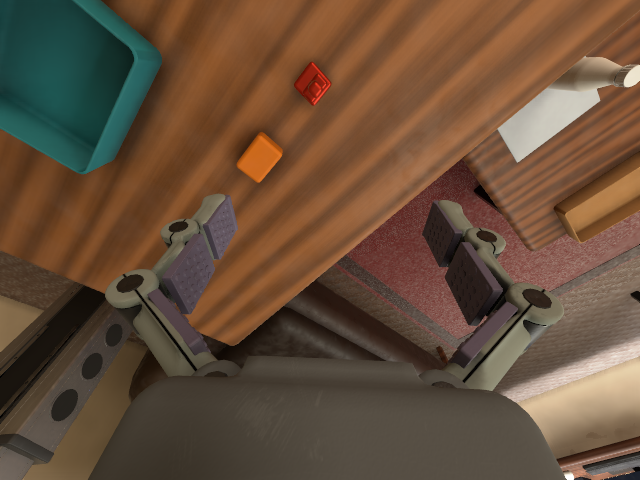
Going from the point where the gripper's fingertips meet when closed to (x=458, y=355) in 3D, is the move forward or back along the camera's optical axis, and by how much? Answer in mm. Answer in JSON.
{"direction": "back", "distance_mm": 70}

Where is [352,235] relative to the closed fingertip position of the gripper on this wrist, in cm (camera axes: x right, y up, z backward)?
(5.0, -0.7, -28.8)

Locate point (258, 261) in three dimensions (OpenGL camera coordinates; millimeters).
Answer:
(-110, -38, -447)

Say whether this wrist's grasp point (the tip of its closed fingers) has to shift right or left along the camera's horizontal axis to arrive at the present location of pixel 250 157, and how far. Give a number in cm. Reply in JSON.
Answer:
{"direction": "left", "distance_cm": 9.4}

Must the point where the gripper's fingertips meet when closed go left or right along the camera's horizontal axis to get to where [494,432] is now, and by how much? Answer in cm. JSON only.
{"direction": "right", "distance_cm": 2.3}

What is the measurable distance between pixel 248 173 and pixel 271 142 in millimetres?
50

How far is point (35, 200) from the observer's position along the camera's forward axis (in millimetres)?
361

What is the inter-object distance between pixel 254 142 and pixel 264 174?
0.04 m

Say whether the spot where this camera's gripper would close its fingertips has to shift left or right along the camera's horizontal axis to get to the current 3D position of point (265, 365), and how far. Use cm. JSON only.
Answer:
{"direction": "left", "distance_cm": 1.7}

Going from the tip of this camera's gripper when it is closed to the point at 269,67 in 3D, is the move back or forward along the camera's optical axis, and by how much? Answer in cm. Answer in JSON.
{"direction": "forward", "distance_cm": 14.8}

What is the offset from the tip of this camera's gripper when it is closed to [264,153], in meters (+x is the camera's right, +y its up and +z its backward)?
(-0.076, 0.095, -0.177)

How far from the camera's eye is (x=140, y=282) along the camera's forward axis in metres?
0.08

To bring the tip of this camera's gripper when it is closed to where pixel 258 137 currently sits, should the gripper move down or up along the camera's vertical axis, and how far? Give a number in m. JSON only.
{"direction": "up", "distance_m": 0.111}

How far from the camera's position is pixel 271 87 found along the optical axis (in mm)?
299

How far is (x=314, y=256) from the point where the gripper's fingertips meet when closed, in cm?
31.2

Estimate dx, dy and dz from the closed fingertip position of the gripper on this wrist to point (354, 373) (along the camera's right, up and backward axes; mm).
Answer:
(2, -43, 86)

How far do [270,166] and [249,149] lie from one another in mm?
32

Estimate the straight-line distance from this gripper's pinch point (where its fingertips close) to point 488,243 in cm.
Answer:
7.5

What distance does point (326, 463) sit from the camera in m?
0.04

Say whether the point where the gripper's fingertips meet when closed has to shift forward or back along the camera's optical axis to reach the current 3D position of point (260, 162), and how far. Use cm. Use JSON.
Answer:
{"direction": "forward", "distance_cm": 18.3}
